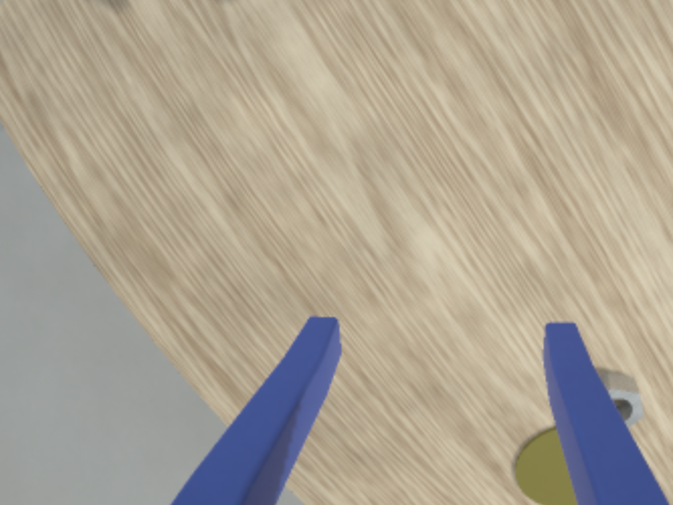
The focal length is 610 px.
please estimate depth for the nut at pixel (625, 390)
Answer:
Relative to the camera, the nut at pixel (625, 390) sits at a depth of 37.8cm.
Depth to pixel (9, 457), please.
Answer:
The image puts pixel (9, 457) at a depth of 53.3cm.
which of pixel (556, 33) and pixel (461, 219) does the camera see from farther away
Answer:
Of pixel (556, 33) and pixel (461, 219), the one with the larger depth is pixel (461, 219).
